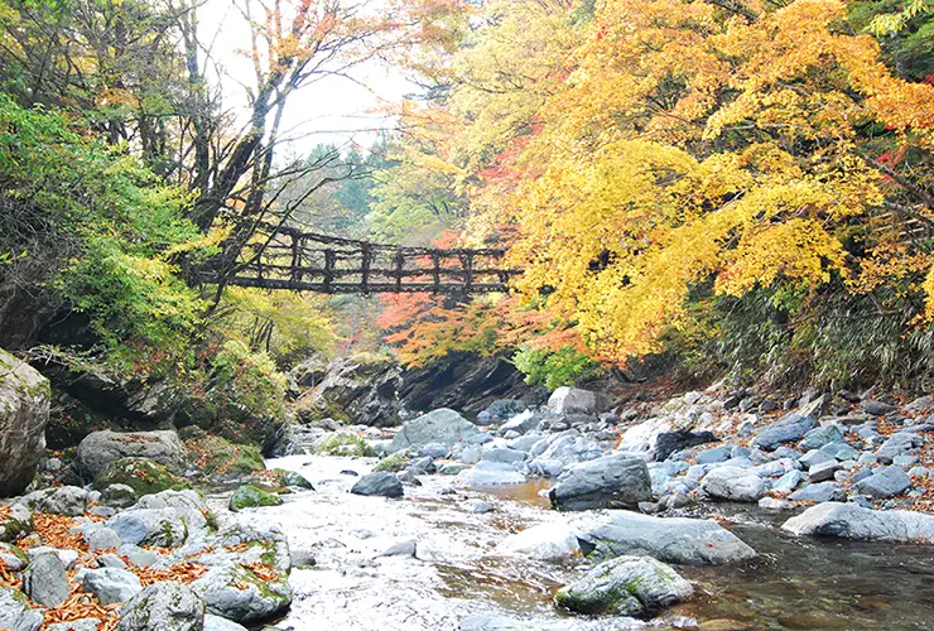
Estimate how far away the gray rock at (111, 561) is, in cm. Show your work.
Edge pixels: (96, 560), (125, 562)
Physical size ~ 18.5 cm
Apparent size = sqrt((125 - 96)**2 + (562 - 560)**2) = 29 px
Focal length ~ 680 px
Depth = focal length * physical size / apparent size = 680 * 18.5 / 29 = 433.8 cm
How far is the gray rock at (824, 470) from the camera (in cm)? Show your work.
Edge pixels: (807, 475), (842, 467)
Physical size ~ 39.6 cm
Apparent size = sqrt((842 - 807)**2 + (475 - 467)**2) = 36 px
Depth = focal length * physical size / apparent size = 680 * 39.6 / 36 = 748.0 cm
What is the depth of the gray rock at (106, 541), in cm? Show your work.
Edge pixels: (87, 540), (120, 540)
Physical size ~ 24.4 cm
Apparent size = 120 - 87 = 33 px
Depth = focal length * physical size / apparent size = 680 * 24.4 / 33 = 502.8 cm
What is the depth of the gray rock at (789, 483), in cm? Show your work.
Edge pixels: (775, 492), (802, 471)
Physical size ~ 38.1 cm
Apparent size = sqrt((802 - 775)**2 + (492 - 471)**2) = 34 px
Depth = focal length * physical size / apparent size = 680 * 38.1 / 34 = 762.0 cm
